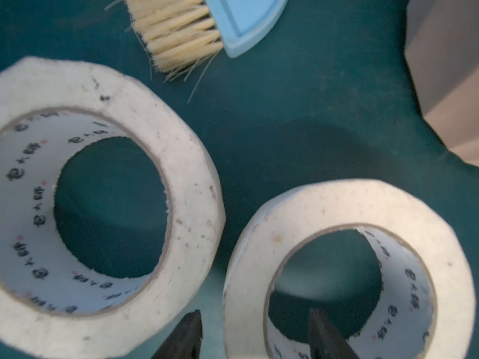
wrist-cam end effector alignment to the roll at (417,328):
right 7.9 centimeters, down 1.4 centimeters
